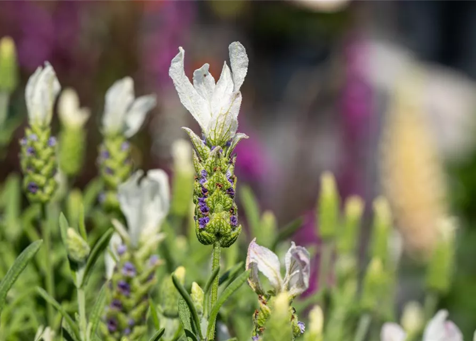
### What's the overall length of the unopened bud at (x=328, y=207)? Answer in a sentence.
The estimated length of the unopened bud at (x=328, y=207) is 0.022 m.

### Could you tell me how far apart the narrow gray-green leaf at (x=226, y=296) and the lavandula stoechas flower at (x=214, y=143) really are? Answer in a sentence.
Measured point to point, the narrow gray-green leaf at (x=226, y=296) and the lavandula stoechas flower at (x=214, y=143) are 0.034 m apart.

### Estimate the actual length of the lavandula stoechas flower at (x=214, y=143). Answer in a sentence.
Physically, the lavandula stoechas flower at (x=214, y=143) is about 0.044 m in length.

### Hey, how wide's the unopened bud at (x=328, y=207)? Answer in a sentence.
A gripper closing on the unopened bud at (x=328, y=207) needs an opening of about 0.007 m.

